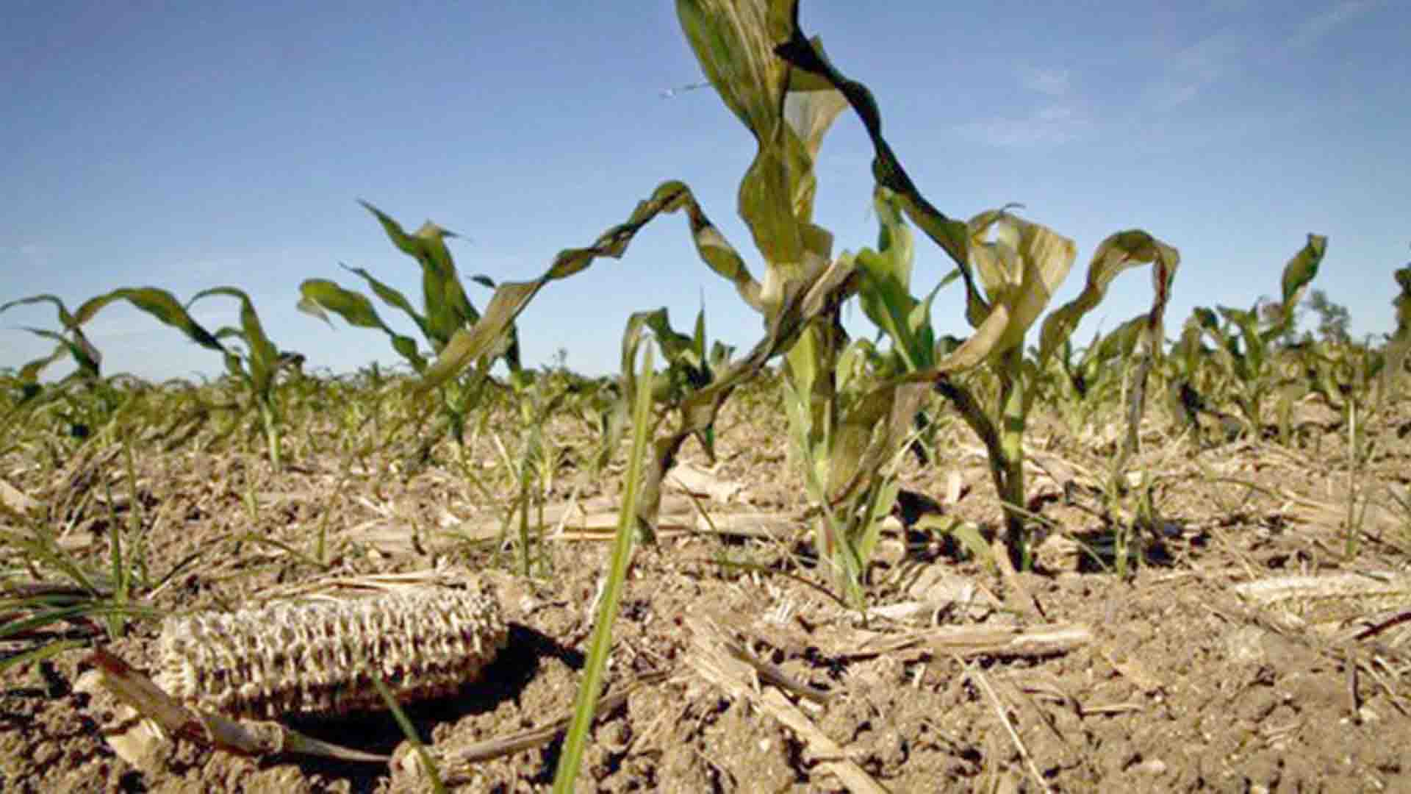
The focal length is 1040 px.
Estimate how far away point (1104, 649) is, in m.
0.486
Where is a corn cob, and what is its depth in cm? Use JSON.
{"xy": [329, 651], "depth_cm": 42.2}
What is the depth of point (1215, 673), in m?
0.459
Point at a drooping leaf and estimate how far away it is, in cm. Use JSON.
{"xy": [577, 263], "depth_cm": 60.6}
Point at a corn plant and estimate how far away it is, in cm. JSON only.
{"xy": [431, 315], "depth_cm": 105.3}
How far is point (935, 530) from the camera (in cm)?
64.7
